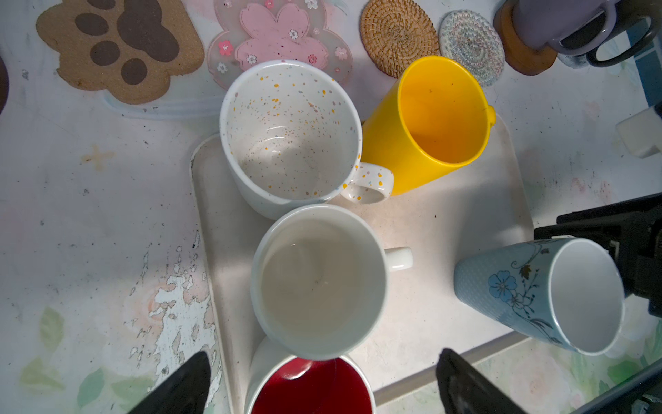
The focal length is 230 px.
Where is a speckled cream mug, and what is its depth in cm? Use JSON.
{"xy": [290, 124], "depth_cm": 20.8}
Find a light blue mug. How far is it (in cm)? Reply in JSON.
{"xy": [548, 286], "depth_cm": 16.6}
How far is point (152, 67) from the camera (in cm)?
21.5
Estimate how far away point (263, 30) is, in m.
0.246
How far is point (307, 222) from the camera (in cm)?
16.0
